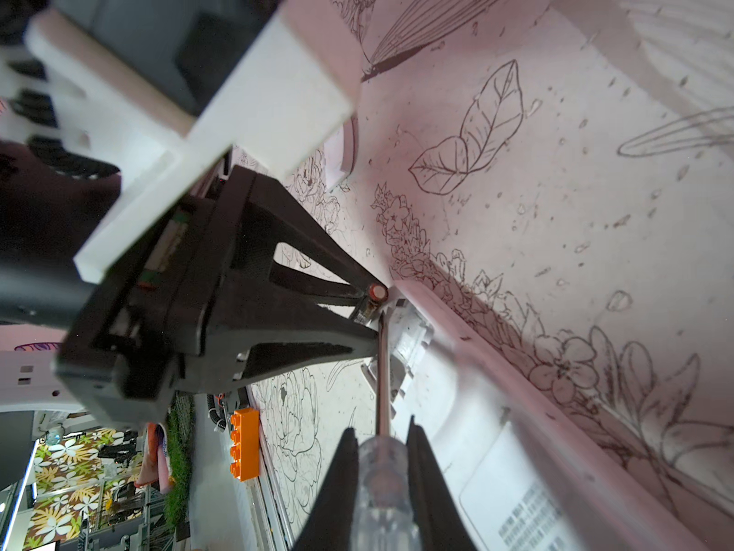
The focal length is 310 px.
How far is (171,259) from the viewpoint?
0.10 meters

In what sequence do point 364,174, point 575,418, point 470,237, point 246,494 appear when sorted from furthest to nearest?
point 246,494 > point 364,174 > point 470,237 > point 575,418

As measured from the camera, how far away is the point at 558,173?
10.4 centimetres

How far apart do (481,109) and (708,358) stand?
0.11m

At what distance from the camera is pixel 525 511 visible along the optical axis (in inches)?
3.76

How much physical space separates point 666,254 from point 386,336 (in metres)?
0.10

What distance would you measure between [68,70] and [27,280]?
7.3cm

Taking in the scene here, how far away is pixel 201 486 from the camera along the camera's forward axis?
2.010 ft

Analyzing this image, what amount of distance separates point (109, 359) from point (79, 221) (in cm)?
4.8

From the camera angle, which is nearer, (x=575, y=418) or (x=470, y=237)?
(x=575, y=418)

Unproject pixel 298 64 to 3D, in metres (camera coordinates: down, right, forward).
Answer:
(-0.035, -0.012, 0.055)

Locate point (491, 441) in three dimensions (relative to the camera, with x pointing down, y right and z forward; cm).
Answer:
(5.3, 4.3, 10.6)

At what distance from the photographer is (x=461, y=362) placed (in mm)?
114

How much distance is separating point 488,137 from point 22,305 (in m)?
0.17

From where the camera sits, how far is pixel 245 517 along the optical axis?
0.38m

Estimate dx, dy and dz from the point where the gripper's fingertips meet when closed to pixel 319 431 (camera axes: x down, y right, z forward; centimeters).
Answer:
(6.4, -3.9, 14.8)

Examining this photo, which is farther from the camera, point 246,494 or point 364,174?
point 246,494

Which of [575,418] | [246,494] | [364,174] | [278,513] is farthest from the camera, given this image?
[246,494]

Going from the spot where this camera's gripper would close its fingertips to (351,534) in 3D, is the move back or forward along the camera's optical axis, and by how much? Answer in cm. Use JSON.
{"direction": "back", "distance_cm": 3.5}

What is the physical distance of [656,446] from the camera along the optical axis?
0.08m

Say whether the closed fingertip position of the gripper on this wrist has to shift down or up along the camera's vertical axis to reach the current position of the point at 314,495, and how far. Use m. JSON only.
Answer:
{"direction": "down", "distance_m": 0.110}

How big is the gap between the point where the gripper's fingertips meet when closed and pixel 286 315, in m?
0.05

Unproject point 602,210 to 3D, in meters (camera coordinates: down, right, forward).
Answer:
(-0.019, 0.074, 0.093)

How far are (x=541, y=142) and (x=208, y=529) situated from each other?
70.6cm

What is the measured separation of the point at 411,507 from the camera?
0.07 meters

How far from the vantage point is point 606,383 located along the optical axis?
92 millimetres
